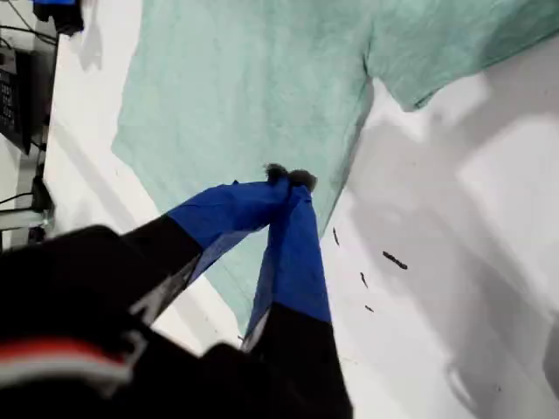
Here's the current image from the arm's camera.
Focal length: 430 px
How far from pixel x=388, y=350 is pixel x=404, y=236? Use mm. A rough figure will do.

A string stretched from pixel x=404, y=236 to pixel x=388, y=350 would measure 68 mm.

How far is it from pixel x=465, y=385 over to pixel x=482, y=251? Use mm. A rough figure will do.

Taking depth into account, pixel x=465, y=385 and pixel x=482, y=251 are 69 mm apart.

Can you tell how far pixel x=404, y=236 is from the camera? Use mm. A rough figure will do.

Pixel x=404, y=236 appears at a camera distance of 230 mm.

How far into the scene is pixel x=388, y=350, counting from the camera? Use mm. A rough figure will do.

From the viewpoint of this photo, pixel x=388, y=350 is 245 mm away.

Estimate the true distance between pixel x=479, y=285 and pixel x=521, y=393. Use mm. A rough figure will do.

Taking depth into account, pixel x=479, y=285 and pixel x=521, y=393 are 52 mm apart.

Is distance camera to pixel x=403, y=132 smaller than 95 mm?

No

